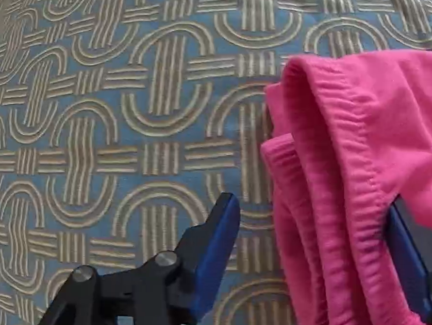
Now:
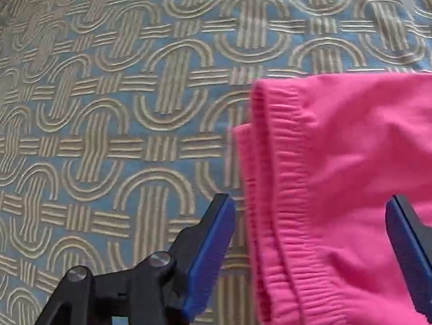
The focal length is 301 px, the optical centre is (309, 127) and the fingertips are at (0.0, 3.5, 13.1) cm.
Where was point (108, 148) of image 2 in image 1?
[96, 161]
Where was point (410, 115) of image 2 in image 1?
out of view
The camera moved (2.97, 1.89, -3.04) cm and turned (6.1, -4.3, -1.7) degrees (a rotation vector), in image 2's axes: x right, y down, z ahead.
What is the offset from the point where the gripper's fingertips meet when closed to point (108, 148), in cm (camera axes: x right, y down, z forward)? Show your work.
In image 1: (96, 161)
Lens distortion: noticeable, but triangulation still works here
With the camera's turn undone = (96, 161) rotated by (-6.1, 4.3, 1.7) degrees = (124, 186)
Shift in y = 186 - 148 = 38 px
Pixels from centre = 186 - 127 = 59 px
Depth = (focal length * move down - pixels from centre * move ahead) / shift = (301 * 1.89 - 59 * (-3.04)) / 38 = (568.89 - (-179.36)) / 38 = 748.25 / 38 = 19.7 cm
Right of the camera: about -15.8 cm
Down from the camera: about 1.6 cm
From the fingertips = (right, down, depth) - fingertips = (-15.8, 1.6, 19.7) - (0.0, 3.5, 13.1) = (-15.8, -1.9, 6.6) cm
Between the fingers? no
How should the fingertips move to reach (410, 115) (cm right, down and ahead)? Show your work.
In image 1: out of view, so can't triangulate
Estimated depth: about 18.7 cm
Right of the camera: about 6.5 cm
Down from the camera: about -0.8 cm
From the fingertips = (right, down, depth) - fingertips = (6.5, -0.8, 18.7) - (0.0, 3.5, 13.1) = (6.5, -4.3, 5.6) cm
Between the fingers? no
